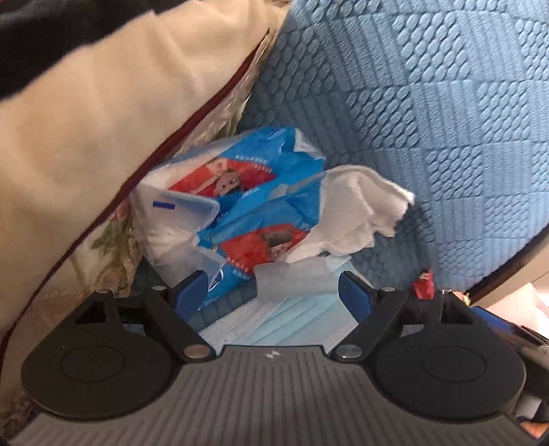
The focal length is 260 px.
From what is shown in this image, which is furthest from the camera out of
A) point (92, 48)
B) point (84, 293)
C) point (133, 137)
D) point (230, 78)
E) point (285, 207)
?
point (285, 207)

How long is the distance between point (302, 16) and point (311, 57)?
35mm

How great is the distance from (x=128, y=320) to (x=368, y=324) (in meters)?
0.087

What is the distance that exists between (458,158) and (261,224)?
0.190 m

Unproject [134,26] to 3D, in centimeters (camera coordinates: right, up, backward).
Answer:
(-6.3, 8.6, -8.0)

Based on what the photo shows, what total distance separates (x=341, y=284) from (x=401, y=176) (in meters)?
0.142

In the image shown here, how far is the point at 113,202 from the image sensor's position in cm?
10.4

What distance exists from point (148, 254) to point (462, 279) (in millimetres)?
339

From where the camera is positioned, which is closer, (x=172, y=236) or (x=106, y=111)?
(x=106, y=111)

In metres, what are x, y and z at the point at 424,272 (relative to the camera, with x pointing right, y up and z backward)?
(0.184, -0.070, -0.271)

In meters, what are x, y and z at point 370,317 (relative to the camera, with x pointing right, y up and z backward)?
(0.032, -0.034, -0.078)

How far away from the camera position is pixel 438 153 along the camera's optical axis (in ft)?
0.633

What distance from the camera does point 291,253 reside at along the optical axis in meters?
0.223

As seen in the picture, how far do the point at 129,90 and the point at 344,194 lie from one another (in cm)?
19.1

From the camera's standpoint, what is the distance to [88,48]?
65mm

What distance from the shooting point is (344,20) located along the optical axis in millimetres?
147

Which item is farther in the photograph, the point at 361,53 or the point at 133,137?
the point at 361,53

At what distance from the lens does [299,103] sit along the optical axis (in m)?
0.201

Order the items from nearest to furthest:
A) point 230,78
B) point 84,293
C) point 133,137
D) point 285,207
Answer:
point 133,137 < point 84,293 < point 230,78 < point 285,207

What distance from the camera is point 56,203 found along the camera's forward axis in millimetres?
69

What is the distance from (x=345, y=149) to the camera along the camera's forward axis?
8.79 inches

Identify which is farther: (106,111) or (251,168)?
(251,168)

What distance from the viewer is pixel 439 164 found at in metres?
0.198
